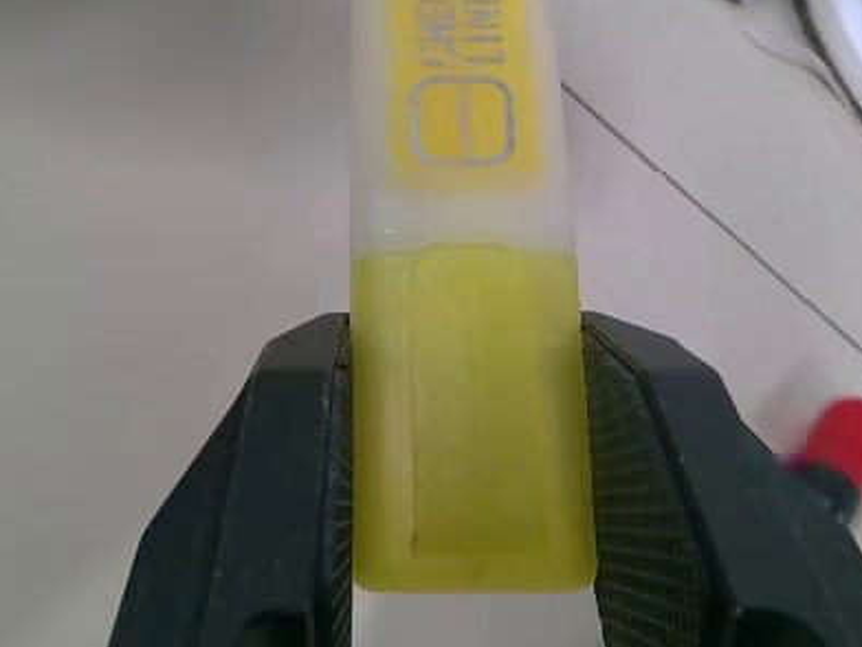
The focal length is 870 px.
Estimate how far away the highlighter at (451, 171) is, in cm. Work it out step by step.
True size ~ 2.4 cm
Endpoints: (355, 173), (566, 169)
Apparent size = sqrt((566 - 355)**2 + (173 - 169)**2) = 211 px
Distance from the camera = focal length * true size / apparent size = 870 * 2.4 / 211 = 9.9 cm
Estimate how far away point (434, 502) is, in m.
0.084
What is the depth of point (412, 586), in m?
0.082
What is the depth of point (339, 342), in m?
0.089
